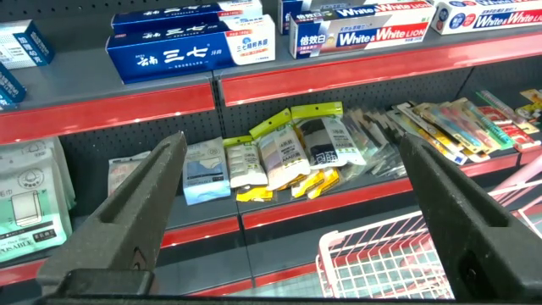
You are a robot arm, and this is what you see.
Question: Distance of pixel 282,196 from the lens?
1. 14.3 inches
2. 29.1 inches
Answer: 2

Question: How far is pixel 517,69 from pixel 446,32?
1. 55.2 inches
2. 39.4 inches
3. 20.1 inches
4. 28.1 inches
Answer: 4

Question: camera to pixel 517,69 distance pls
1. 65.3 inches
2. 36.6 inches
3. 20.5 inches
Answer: 2

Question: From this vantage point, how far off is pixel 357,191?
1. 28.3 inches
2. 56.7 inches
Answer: 1

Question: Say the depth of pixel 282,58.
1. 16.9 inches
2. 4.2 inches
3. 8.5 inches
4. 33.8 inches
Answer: 1

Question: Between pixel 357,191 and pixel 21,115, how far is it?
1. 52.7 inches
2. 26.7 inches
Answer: 2

